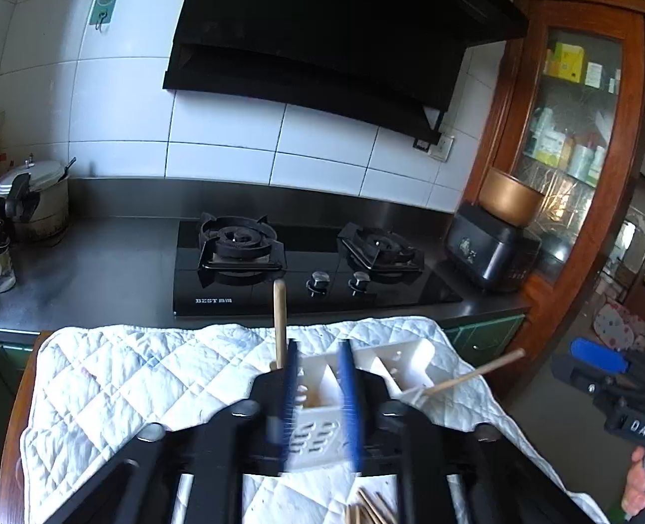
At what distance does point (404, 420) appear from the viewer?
0.069 metres

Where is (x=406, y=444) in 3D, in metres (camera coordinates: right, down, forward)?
(0.020, 0.042, 0.060)

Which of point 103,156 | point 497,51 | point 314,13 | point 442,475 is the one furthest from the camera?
point 497,51

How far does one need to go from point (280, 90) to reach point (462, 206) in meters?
0.699

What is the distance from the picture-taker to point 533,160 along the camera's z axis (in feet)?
3.207

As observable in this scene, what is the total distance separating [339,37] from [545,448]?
2.281 m

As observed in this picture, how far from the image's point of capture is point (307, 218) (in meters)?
1.025

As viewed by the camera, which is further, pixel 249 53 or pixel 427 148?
pixel 427 148

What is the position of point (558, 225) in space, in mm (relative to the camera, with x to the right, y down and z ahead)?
(891, -144, 908)

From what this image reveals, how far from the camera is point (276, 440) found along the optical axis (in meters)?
0.067

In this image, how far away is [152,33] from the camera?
569 millimetres

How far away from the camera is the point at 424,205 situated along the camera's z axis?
47.83 inches

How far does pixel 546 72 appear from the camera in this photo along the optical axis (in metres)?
0.835

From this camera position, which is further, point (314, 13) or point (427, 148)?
point (427, 148)

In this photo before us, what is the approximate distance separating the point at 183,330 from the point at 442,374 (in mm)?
450

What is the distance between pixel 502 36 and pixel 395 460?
1.086 metres

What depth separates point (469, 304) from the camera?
819 millimetres
